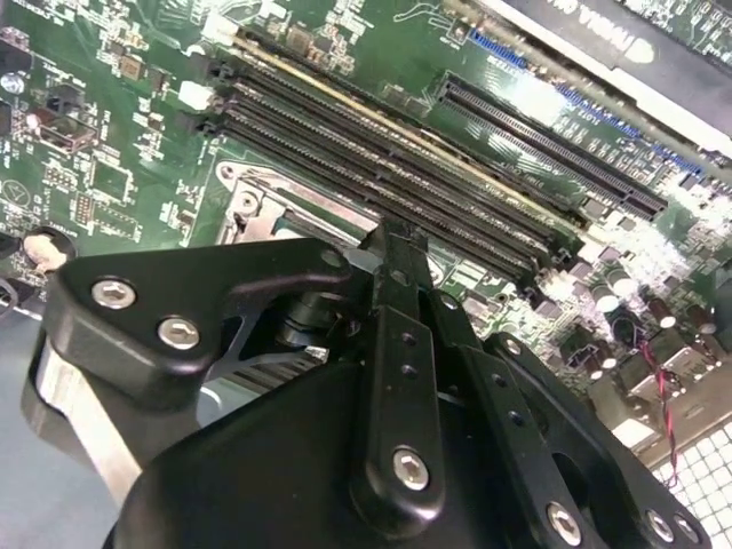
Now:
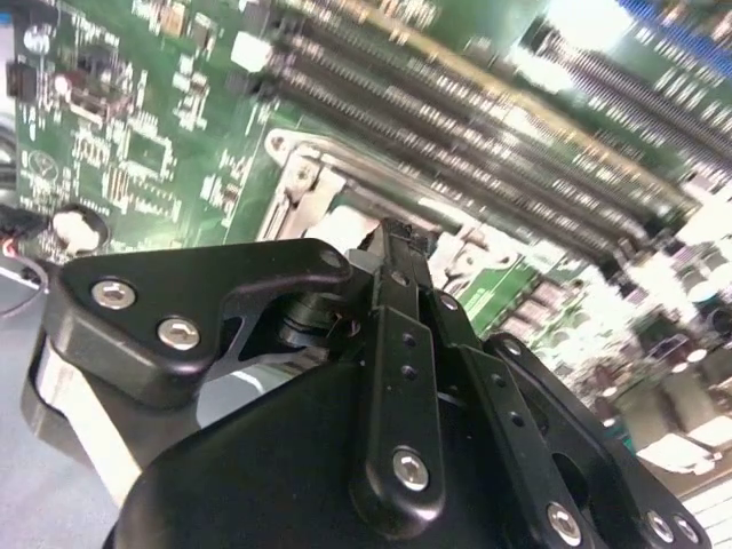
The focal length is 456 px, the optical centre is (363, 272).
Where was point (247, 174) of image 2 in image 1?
[201, 200]
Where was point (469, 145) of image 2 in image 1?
[393, 175]
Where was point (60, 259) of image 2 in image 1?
[30, 278]
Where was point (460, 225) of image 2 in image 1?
hidden
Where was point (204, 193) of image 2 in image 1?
[162, 217]
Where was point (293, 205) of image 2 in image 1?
[240, 228]
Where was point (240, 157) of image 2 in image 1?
[194, 185]
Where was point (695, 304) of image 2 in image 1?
[605, 315]
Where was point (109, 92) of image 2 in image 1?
[76, 127]
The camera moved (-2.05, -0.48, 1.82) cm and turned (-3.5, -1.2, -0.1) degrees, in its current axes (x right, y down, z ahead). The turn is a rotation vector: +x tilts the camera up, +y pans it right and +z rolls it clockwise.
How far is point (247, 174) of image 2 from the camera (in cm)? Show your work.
Match in image 1: (201, 200)
Lens distortion: small
Corrected for the turn = (201, 200) rotated by (3.5, 1.2, 0.1) degrees = (210, 171)
Disparity in x = 210 − 247 = -37 px
Pixels from centre = 210 − 363 = -153 px
Depth = (focal length × move right − pixels from centre × move ahead) ÷ disparity = (456 × (-2.05) − (-153) × 1.82) ÷ (-37) = (-934.8 − (-278.46)) ÷ (-37) = -656.34 ÷ (-37) = 17.7 cm
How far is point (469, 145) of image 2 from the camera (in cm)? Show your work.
Match in image 1: (393, 175)
Lens distortion: small
Corrected for the turn = (393, 175) rotated by (3.5, 1.2, 0.1) degrees = (403, 145)
Disparity in x = 403 − 469 = -66 px
Pixels from centre = 403 − 363 = 40 px
Depth = (focal length × move right − pixels from centre × move ahead) ÷ disparity = (456 × (-2.05) − 40 × 1.82) ÷ (-66) = (-934.8 − 72.8) ÷ (-66) = -1007.6 ÷ (-66) = 15.3 cm
